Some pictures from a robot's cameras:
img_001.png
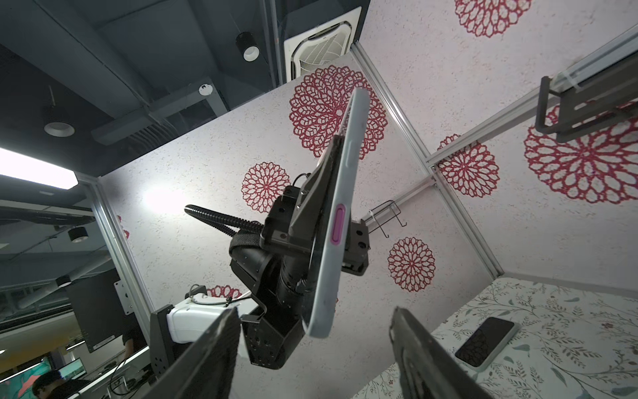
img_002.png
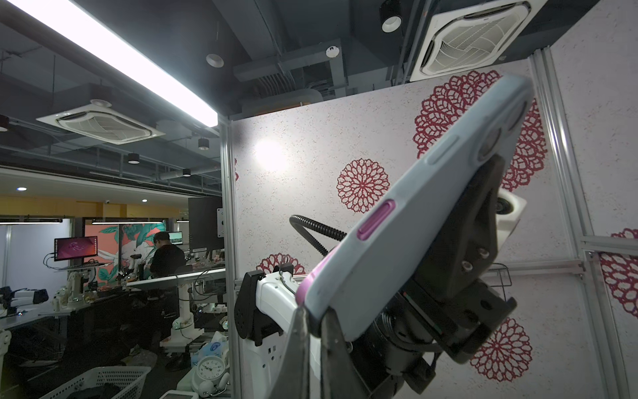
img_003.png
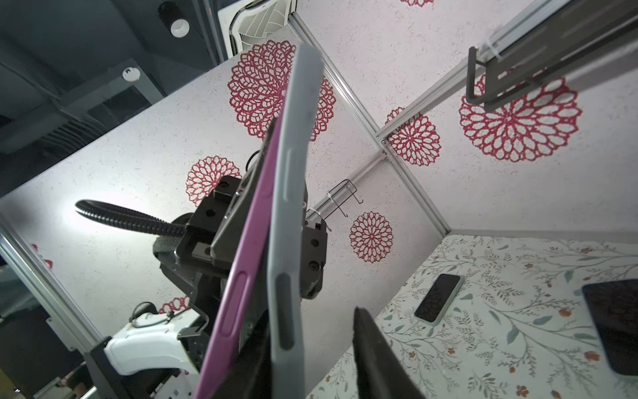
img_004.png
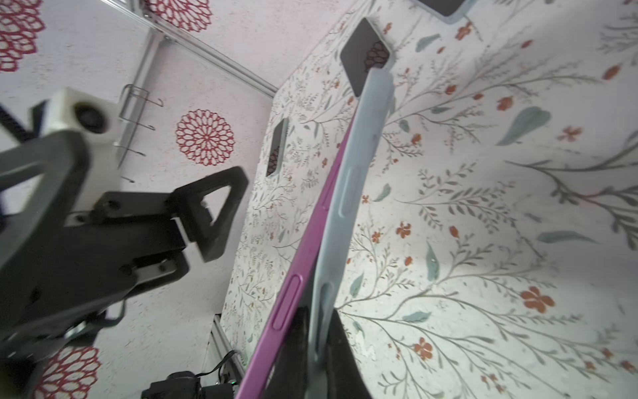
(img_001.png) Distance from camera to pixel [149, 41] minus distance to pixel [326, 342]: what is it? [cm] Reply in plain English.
167.4 cm more distance.

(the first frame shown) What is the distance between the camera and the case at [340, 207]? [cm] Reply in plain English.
Depth: 12.3 cm.

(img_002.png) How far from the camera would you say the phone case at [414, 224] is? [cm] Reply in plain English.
I'd say 10.5 cm.

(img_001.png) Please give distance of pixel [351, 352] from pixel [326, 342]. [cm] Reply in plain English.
Estimated: 8.4 cm.

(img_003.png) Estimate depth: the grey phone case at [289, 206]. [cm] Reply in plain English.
Its depth is about 7.6 cm.

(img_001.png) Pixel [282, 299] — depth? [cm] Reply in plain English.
Estimated at 25.4 cm.

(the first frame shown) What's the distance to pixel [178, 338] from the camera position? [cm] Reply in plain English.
Maybe 36.4 cm.

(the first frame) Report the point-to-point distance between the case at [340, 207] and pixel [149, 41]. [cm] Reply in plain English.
Roughly 327.7 cm.

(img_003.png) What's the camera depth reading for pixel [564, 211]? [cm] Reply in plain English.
50.3 cm.

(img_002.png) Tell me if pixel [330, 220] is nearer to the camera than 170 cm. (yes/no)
Yes.

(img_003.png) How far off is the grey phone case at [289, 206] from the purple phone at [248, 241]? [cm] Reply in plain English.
Roughly 1.7 cm in a straight line.

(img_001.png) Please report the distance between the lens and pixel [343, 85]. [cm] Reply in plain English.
Looks like 88.3 cm.

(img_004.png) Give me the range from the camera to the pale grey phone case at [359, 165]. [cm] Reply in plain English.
The depth is 8.0 cm.

